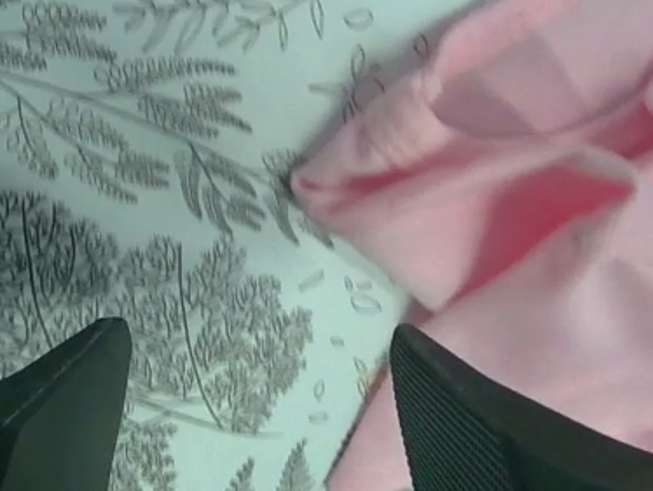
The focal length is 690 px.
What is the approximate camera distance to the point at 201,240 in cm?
16.0

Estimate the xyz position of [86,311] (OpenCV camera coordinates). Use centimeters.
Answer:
(-5.6, 1.6, 15.6)

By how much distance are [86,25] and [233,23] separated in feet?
0.094

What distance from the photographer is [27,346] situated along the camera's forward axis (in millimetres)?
154

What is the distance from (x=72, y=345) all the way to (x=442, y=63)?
103 mm

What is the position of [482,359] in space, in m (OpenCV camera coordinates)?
(0.046, 0.034, 0.210)

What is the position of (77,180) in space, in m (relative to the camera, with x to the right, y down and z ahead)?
(-0.052, -0.013, 0.139)

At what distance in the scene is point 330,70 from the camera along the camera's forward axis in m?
0.151

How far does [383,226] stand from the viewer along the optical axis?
0.560ft

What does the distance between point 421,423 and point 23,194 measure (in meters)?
0.090

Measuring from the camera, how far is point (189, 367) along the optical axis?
7.06 inches

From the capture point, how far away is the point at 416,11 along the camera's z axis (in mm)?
152

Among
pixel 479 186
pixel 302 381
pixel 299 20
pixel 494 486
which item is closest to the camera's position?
pixel 494 486

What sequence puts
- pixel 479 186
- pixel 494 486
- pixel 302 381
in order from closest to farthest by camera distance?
pixel 494 486
pixel 479 186
pixel 302 381

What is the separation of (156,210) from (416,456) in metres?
0.075

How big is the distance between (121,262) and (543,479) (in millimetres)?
109

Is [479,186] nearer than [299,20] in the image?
No

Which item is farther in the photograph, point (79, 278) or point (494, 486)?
point (79, 278)

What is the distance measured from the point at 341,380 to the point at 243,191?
7.7 cm

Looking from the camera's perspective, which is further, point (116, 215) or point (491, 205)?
point (491, 205)

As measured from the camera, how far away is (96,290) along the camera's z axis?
0.507 ft

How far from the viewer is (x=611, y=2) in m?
0.174

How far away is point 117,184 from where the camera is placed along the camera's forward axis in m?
0.143
